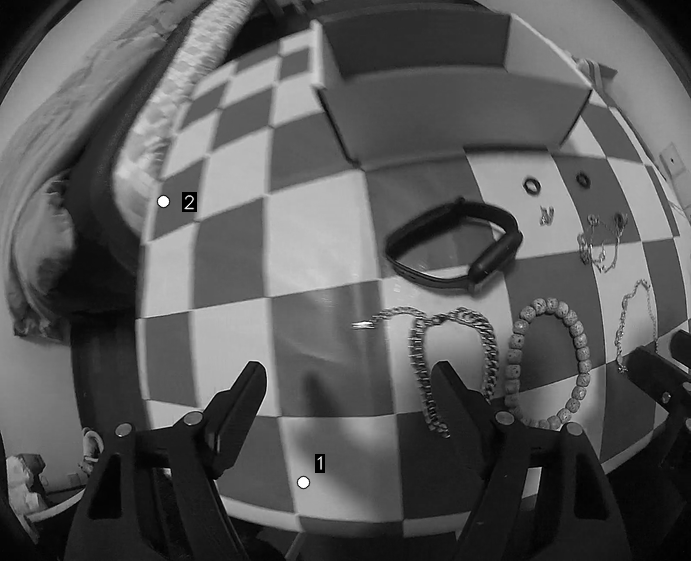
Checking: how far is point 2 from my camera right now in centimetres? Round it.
22 centimeters

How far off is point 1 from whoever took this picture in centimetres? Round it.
14 centimeters

